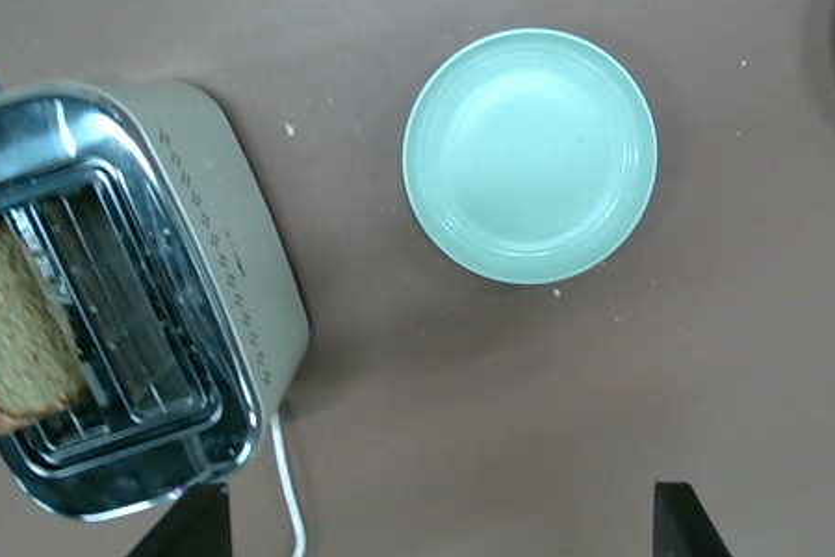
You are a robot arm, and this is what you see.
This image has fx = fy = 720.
How much up-down offset separates the mint-green plate seen at <531, 142> from the TCP's approach line in the tool frame (centimetres)? up by 9.2
relative position of the toaster seen at <123, 184> wrt fingertips in gripper coords
Report lengths in centimetres. left by 18.9, up by 6.4, forward by 22.9
In this wrist-cam shot, is the mint-green plate seen at <531, 142> right of the fingers? True or false? True
Quick check: fingertips to the mint-green plate seen at <531, 142>, along the approach axis, how far (centimetres)? 42.0
